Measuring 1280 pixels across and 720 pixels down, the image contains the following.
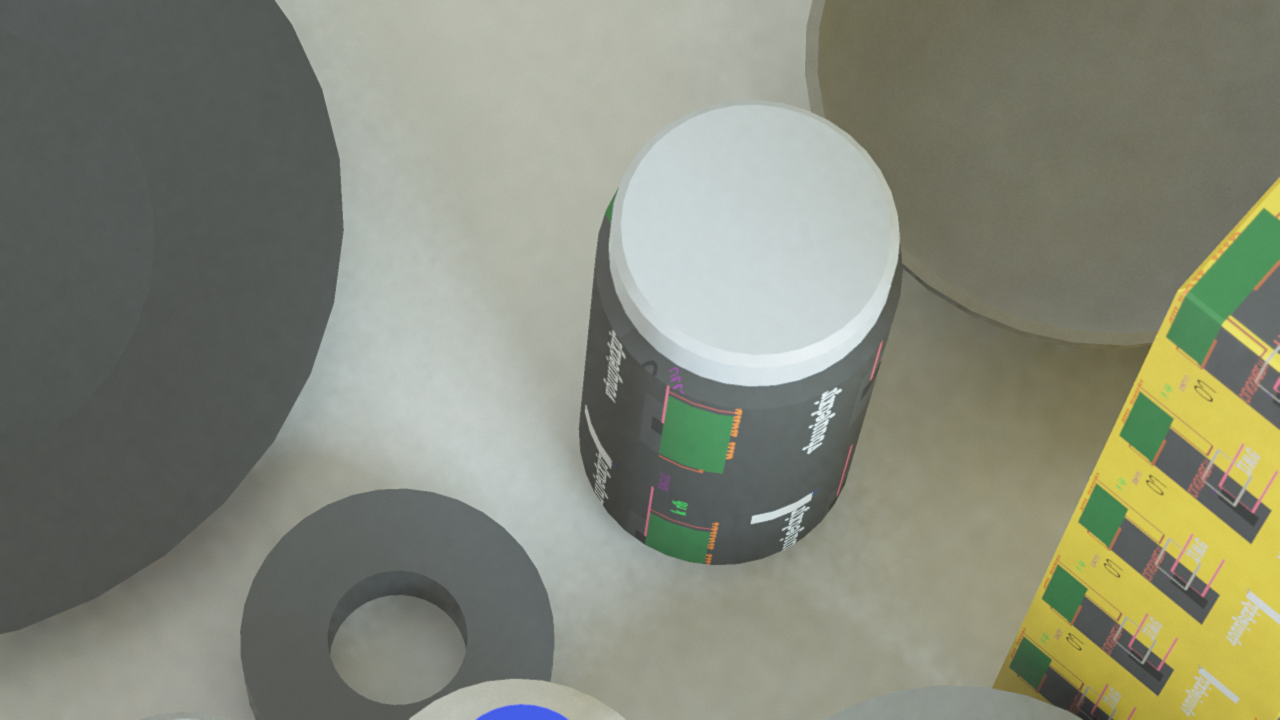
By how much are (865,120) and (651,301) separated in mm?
159

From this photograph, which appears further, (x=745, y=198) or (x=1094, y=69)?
(x=1094, y=69)

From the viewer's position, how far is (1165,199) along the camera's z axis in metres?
0.981

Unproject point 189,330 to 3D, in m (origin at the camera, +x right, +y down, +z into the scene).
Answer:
(-0.107, -0.007, 0.952)

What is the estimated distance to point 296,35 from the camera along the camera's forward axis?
968 millimetres

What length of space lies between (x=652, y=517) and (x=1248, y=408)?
0.233 metres

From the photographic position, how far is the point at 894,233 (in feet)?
2.739

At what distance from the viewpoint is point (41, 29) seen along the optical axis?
3.220ft

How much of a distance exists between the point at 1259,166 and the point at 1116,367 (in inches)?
2.41

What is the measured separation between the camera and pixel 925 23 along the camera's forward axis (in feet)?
3.236

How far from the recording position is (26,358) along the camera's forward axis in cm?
95.3

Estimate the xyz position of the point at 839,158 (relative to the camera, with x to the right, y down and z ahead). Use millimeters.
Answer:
(42, -42, 839)

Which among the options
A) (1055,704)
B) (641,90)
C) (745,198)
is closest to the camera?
(745,198)

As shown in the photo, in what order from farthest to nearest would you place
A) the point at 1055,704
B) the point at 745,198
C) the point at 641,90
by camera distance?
the point at 641,90 → the point at 1055,704 → the point at 745,198

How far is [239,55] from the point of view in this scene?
0.970m

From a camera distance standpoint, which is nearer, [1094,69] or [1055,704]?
[1055,704]

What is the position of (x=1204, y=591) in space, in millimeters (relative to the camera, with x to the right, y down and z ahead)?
(112, 46, 796)

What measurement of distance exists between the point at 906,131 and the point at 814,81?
47 millimetres

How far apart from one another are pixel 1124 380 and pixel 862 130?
87mm

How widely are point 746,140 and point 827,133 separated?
1.7cm

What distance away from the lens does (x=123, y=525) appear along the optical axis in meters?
0.926

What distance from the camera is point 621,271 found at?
83.0 cm

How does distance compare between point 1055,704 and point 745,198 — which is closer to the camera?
point 745,198
